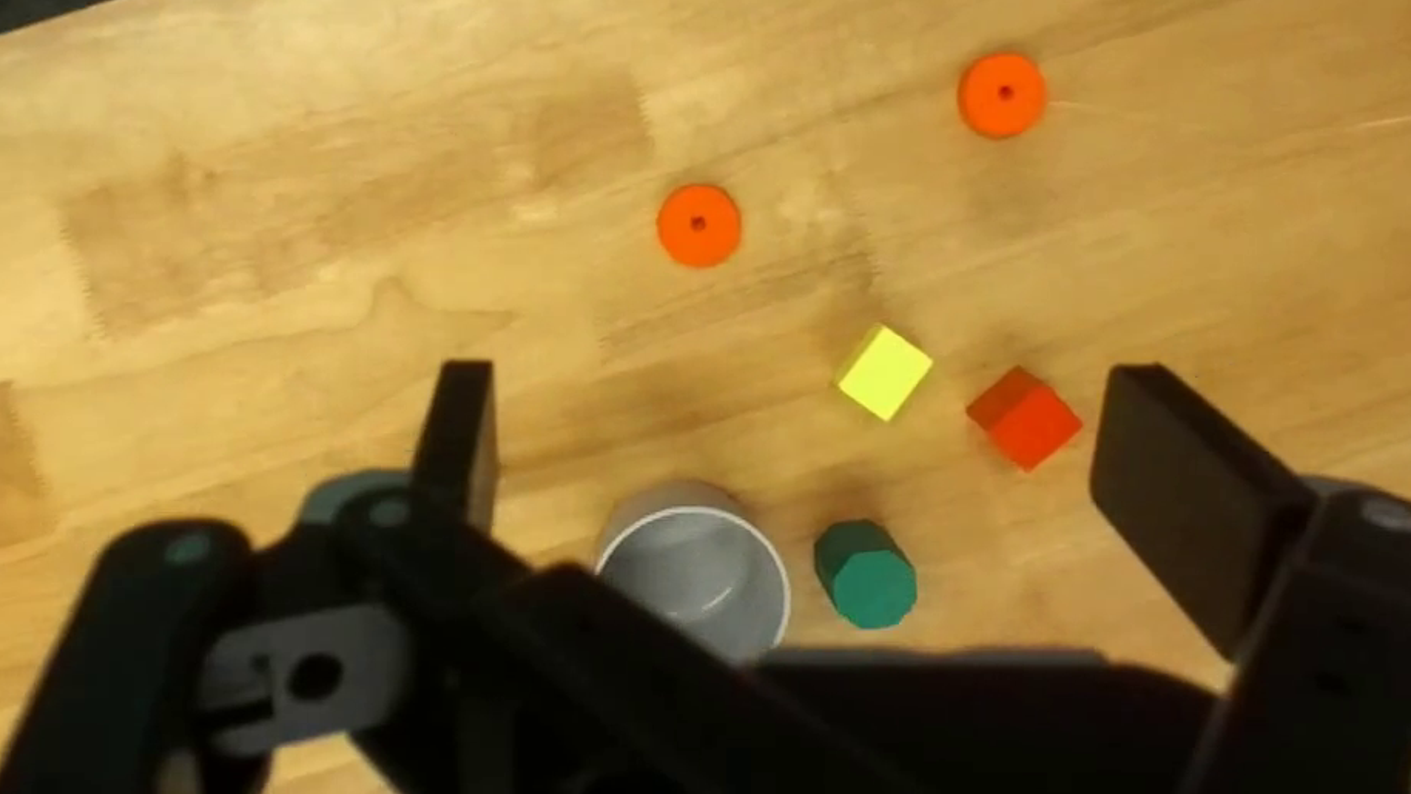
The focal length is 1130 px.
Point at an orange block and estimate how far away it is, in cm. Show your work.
Position in the image: (1020, 410)
Edges: (995, 384), (1054, 451)
Size in the image = √((1054 − 995)² + (451 − 384)²) = 89 px
Physical size ≈ 3.8 cm
Distance from the camera = focal length × physical size ÷ size in the image = 1130 × 3.8 ÷ 89 = 48.2 cm
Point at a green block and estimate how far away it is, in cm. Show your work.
Position in the image: (862, 565)
Edges: (839, 523), (893, 624)
Size in the image = √((893 − 839)² + (624 − 523)²) = 115 px
Physical size ≈ 4.9 cm
Distance from the camera = focal length × physical size ÷ size in the image = 1130 × 4.9 ÷ 115 = 48.1 cm
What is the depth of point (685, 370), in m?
0.527
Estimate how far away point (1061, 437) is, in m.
0.501
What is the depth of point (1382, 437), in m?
0.536
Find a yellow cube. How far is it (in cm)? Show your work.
Position in the image: (890, 364)
Edges: (861, 404), (906, 341)
Size in the image = √((906 − 861)² + (404 − 341)²) = 77 px
Physical size ≈ 3.4 cm
Distance from the camera = focal length × physical size ÷ size in the image = 1130 × 3.4 ÷ 77 = 49.9 cm
